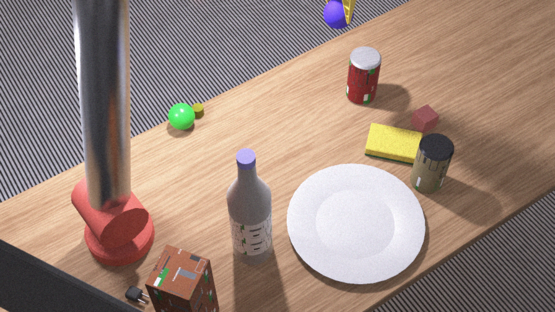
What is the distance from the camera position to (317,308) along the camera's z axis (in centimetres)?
121.7

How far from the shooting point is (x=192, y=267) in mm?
1050

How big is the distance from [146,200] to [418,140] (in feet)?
1.866

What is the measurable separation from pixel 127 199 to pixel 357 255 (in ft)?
1.439

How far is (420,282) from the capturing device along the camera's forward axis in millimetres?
2116

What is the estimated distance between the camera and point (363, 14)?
2814 millimetres

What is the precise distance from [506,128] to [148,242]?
30.99 inches

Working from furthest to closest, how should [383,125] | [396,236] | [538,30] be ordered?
[538,30]
[383,125]
[396,236]

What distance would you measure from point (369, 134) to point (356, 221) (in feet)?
0.656

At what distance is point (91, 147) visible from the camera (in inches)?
41.38

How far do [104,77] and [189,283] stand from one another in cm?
33.6

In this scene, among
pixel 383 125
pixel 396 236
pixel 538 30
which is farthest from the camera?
pixel 538 30

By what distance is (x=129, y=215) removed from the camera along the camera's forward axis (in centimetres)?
117.2

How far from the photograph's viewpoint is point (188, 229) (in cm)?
131.2

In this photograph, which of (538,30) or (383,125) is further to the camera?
(538,30)

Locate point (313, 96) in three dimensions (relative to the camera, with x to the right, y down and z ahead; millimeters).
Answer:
(79, -132, 1505)

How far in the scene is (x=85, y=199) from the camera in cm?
118.1

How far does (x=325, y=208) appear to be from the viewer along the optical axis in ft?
4.371

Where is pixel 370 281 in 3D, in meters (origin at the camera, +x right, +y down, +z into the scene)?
(0.170, 0.229, 1.230)

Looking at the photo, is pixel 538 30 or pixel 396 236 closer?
pixel 396 236

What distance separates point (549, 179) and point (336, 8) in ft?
1.852

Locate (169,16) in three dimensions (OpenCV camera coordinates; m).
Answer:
(-0.450, -0.582, 2.816)
